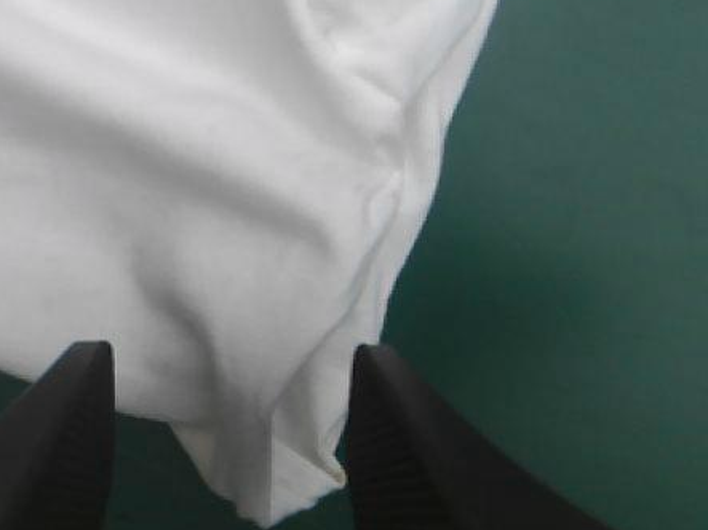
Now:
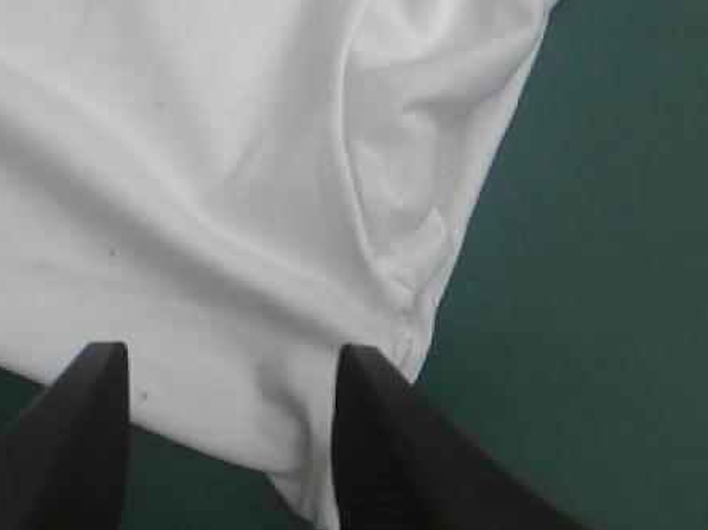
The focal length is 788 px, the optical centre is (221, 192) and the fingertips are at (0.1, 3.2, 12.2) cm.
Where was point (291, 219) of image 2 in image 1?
out of view
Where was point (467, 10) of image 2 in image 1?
out of view
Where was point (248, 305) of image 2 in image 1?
[106, 145]
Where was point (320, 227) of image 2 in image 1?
out of view
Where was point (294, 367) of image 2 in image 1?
[191, 252]
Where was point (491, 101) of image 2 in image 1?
out of view
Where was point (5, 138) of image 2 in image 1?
out of view
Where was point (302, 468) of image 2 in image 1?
[208, 419]
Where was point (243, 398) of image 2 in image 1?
[115, 302]
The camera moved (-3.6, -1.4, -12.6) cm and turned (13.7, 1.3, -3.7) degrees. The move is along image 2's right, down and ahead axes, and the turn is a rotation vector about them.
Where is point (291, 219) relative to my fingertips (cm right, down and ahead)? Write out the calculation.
In image 1: out of view, so can't triangulate
Estimated depth ~ 27.1 cm
Right of the camera = (x - centre x) * depth / focal length = (291 - 221) * 27.1 / 788 = 2.4 cm
Down from the camera = (y - centre y) * depth / focal length = (219 - 192) * 27.1 / 788 = 0.9 cm
Offset = (right, down, depth) - fingertips = (2.4, 0.9, 27.1) - (0.1, 3.2, 12.2) = (2.3, -2.3, 14.9) cm
Between the fingers? no
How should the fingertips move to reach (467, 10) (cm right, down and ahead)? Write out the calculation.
In image 1: out of view, so can't triangulate
Estimated depth ~ 27.4 cm
Right of the camera = (x - centre x) * depth / focal length = (467 - 221) * 27.4 / 788 = 8.6 cm
Down from the camera = (y - centre y) * depth / focal length = (10 - 192) * 27.4 / 788 = -6.3 cm
Offset = (right, down, depth) - fingertips = (8.6, -6.3, 27.4) - (0.1, 3.2, 12.2) = (8.5, -9.5, 15.2) cm
Between the fingers? no
